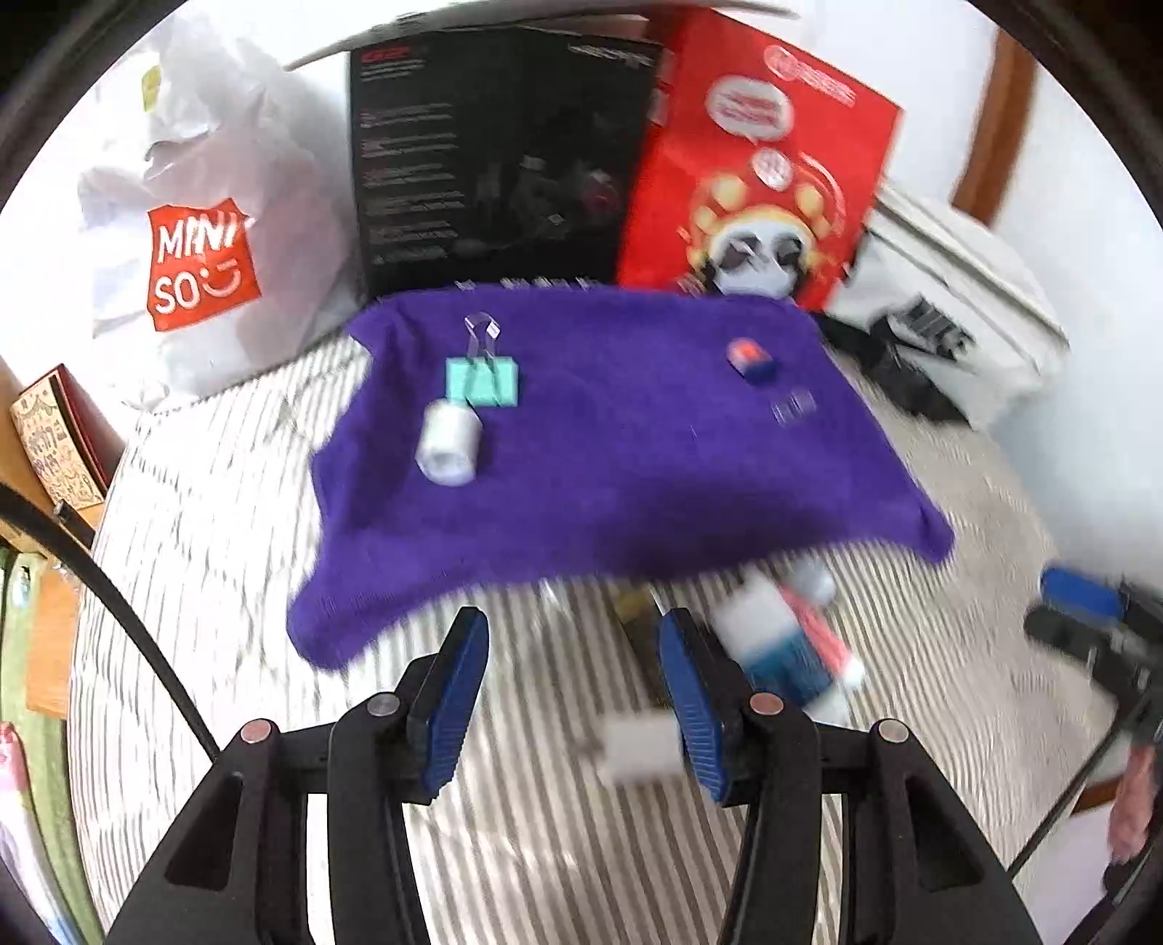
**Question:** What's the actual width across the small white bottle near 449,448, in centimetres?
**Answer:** about 3.1 centimetres

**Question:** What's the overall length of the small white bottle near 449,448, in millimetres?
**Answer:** about 43 millimetres

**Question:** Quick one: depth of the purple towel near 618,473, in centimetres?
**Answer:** about 24.5 centimetres

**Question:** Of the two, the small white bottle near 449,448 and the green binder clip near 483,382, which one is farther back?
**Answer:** the green binder clip

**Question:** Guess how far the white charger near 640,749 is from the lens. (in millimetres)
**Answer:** about 146 millimetres

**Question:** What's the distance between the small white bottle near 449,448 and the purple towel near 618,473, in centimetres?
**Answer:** about 9.3 centimetres

